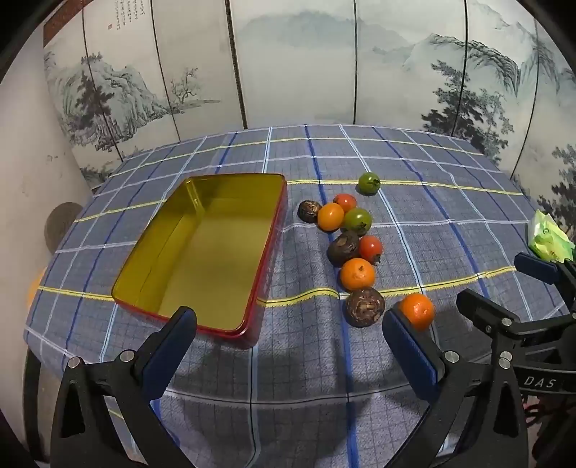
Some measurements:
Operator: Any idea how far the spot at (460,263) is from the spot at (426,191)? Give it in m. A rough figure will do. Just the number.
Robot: 0.17
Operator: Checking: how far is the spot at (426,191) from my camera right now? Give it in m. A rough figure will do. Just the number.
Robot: 0.35
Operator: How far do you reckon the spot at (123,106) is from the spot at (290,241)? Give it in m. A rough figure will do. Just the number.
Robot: 1.40
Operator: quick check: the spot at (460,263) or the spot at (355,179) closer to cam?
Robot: spot at (460,263)
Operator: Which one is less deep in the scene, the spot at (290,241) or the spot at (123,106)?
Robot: spot at (290,241)
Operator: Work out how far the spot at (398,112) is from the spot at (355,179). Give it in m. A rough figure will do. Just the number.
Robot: 0.72
